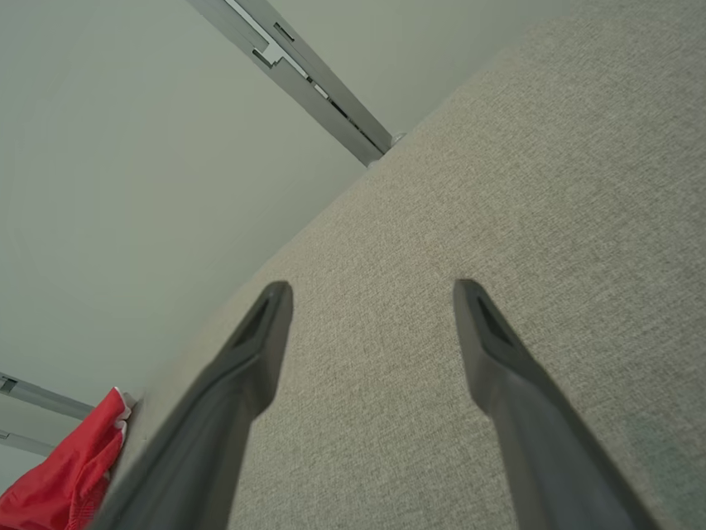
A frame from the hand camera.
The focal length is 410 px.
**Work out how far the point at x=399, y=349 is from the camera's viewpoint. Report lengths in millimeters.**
I'd estimate 231 mm.

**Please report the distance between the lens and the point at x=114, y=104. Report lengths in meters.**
0.607 m, roughly.

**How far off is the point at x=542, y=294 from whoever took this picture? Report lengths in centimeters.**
Approximately 18.9 cm.

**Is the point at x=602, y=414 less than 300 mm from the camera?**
Yep

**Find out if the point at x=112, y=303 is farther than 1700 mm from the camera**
Nope

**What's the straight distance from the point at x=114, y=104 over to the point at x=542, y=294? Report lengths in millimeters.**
Around 663 mm, point to point.

